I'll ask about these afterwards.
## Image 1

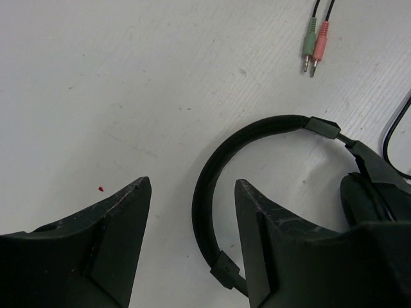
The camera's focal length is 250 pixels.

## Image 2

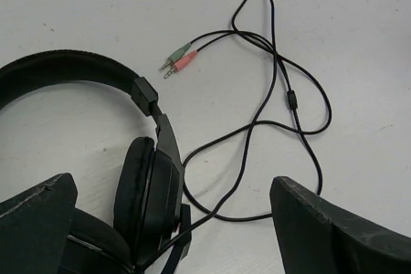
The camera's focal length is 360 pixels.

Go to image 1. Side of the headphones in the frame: right.
